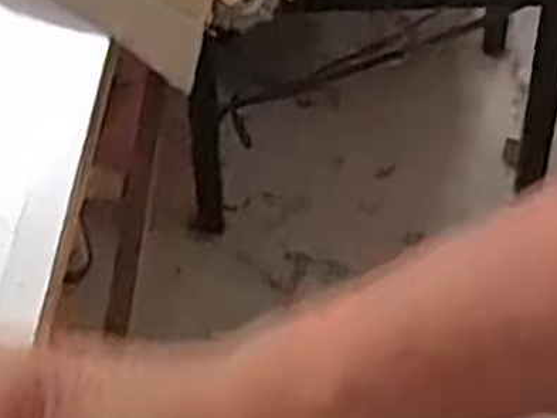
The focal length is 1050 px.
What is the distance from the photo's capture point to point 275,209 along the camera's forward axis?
4.143ft

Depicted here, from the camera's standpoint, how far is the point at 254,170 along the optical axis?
1249 mm

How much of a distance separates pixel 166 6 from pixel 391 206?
2.639 ft

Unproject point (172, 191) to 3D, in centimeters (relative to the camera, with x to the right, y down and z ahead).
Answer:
(-12.5, -2.0, 122.8)

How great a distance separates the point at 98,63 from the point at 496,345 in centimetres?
25.4

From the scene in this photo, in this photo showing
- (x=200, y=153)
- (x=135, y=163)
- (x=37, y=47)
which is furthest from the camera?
(x=200, y=153)

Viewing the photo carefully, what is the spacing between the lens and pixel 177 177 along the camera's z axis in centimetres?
121.9

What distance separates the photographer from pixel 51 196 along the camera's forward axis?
0.44 metres

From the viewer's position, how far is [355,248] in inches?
50.16

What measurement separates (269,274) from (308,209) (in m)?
0.09

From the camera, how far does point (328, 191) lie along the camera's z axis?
127.0cm

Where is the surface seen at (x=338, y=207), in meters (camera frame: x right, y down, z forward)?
(0.072, -0.002, 1.271)

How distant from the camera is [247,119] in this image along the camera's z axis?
1.23m

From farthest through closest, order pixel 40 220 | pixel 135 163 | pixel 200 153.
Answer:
pixel 200 153 → pixel 135 163 → pixel 40 220

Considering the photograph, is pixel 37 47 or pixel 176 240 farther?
pixel 176 240

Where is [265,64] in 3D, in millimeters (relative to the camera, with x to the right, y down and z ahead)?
(-16, -178, 1280)

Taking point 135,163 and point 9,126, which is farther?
point 135,163

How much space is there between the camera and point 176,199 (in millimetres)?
1234

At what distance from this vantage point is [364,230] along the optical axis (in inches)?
50.39

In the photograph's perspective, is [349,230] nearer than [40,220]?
No

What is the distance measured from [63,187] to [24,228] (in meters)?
0.02

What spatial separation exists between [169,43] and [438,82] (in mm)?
872

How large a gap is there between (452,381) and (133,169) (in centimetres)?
79.3
